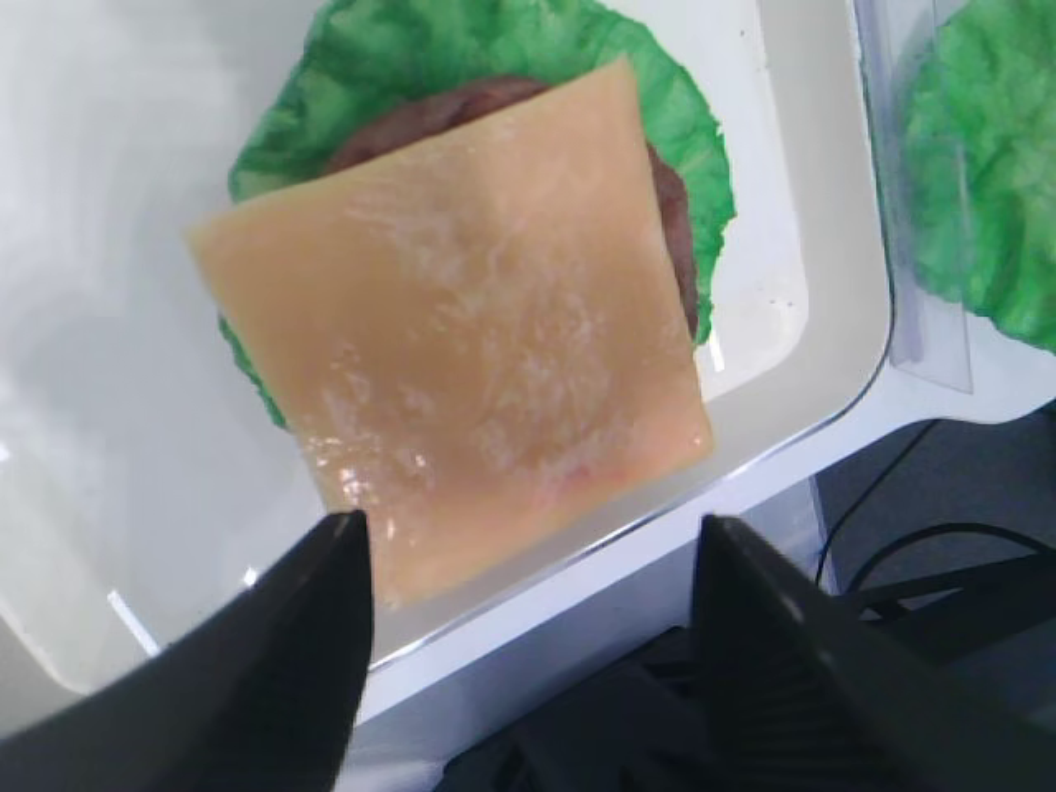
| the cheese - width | 8.1 cm |
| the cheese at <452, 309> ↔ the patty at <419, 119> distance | 3.5 cm |
